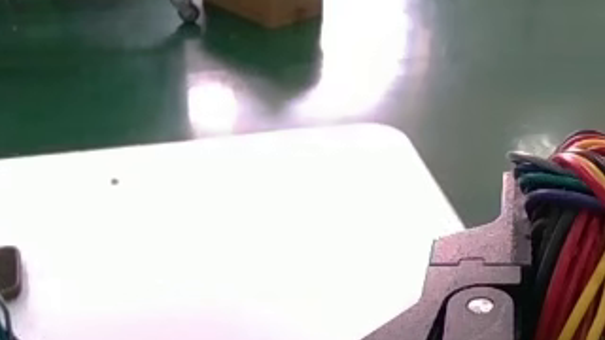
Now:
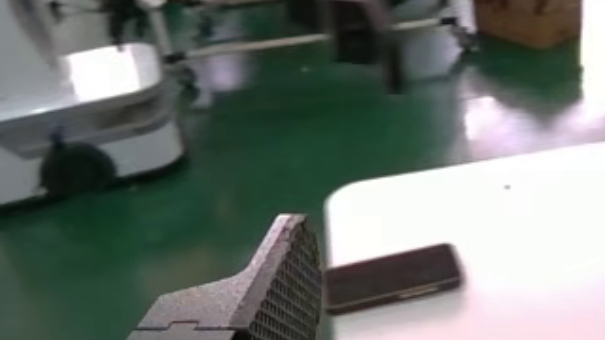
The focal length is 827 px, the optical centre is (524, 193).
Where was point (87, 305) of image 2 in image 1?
out of view
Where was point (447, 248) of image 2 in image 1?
[11, 252]
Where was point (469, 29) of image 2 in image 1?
out of view
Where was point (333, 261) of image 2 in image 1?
out of view
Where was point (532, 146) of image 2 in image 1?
[249, 131]
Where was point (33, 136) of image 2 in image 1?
out of view
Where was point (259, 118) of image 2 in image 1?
out of view
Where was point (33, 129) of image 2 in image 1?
out of view
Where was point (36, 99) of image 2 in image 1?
out of view
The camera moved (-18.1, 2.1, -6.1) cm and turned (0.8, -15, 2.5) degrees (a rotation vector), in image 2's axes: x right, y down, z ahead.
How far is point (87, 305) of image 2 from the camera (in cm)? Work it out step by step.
Match in image 1: out of view, so can't triangulate
Depth by eye ≈ 201.0 cm
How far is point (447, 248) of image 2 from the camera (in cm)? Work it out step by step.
Match in image 1: (11, 252)
Lens distortion: small
Corrected for the turn = (11, 252) rotated by (-0.8, 15, -2.5) degrees = (276, 272)
Shift in x = 276 - 447 = -171 px
Pixels from centre = 276 - 524 = -248 px
Depth = (focal length · move right - pixels from centre · move ahead) / shift = (827 · (-18.1) - (-248) · (-6.1)) / (-171) = (-14968.7 - 1512.8) / (-171) = -16481.5 / (-171) = 96.4 cm
